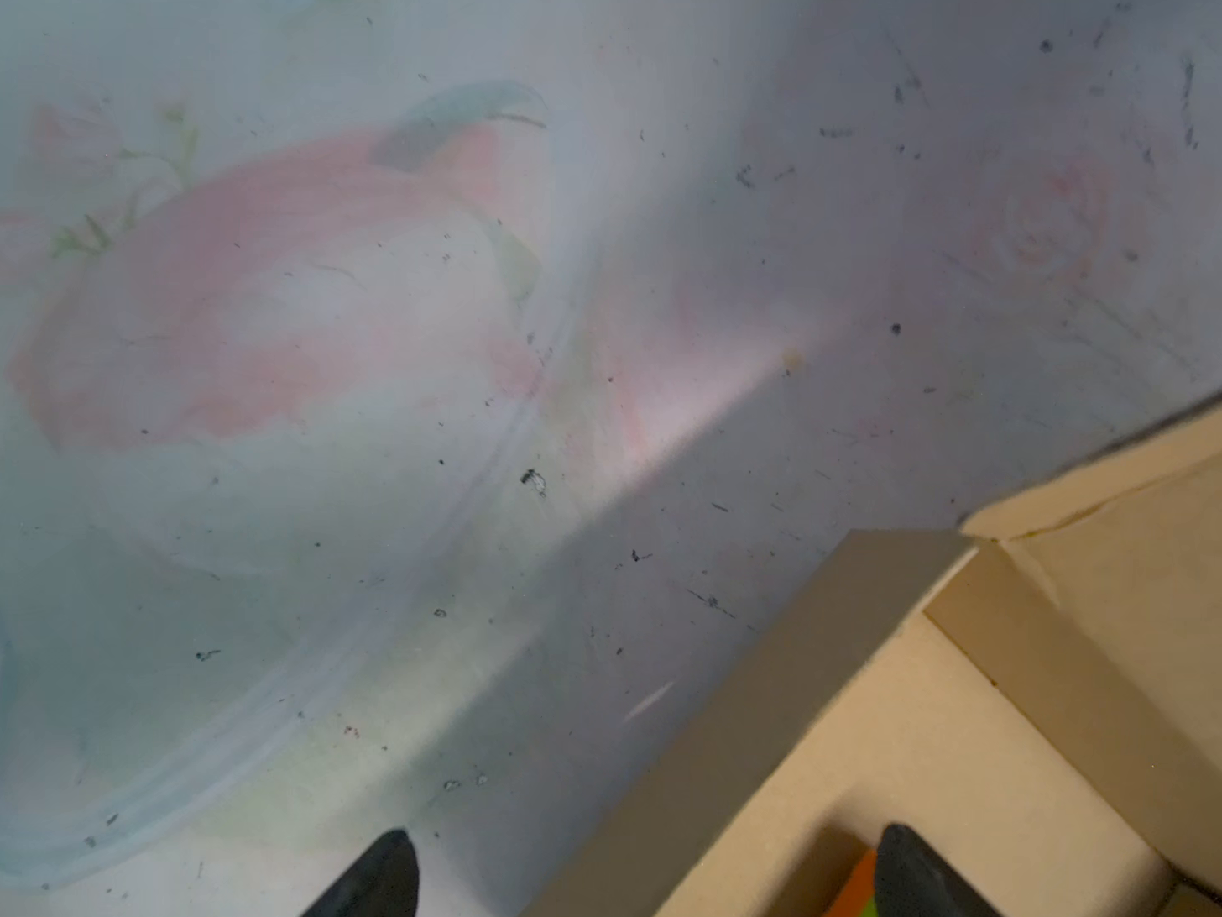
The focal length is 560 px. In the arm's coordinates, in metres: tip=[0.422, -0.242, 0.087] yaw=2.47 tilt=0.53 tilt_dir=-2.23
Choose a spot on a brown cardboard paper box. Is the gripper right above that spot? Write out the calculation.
Brown cardboard paper box: pixel (1141, 687)
Going straight down, the gripper lands at: (636, 722)
Offset right in the picture ~ 0.104 m
Offset up in the picture ~ 0.022 m
Picture right, in the arm's axes = (cos(yaw), sin(yaw)) = (cos(2.47), sin(2.47)) = (-0.783, 0.622)
Picture up, in the arm's axes = (-sin(yaw), cos(yaw)) = (-0.622, -0.783)
Move = offset right * picture right + offset up * picture up = 0.104 * (-0.783, 0.622) + 0.022 * (-0.622, -0.783) = (-0.095, 0.047) m
Target = tip + move = (0.422, -0.242) + (-0.095, 0.047) = (0.327, -0.195) m
Distance to move = sqrt((-0.095)**2 + 0.047**2) = 0.106 m
Lined up (within 0.02 m)? 0.106 >= 0.02, so no
